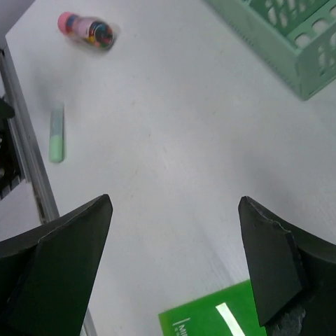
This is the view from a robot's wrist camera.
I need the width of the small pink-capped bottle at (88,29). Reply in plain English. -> It's about 4 centimeters across.
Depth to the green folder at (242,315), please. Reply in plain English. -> It's 28 centimeters away.
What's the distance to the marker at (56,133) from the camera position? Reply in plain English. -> It's about 47 centimeters away.
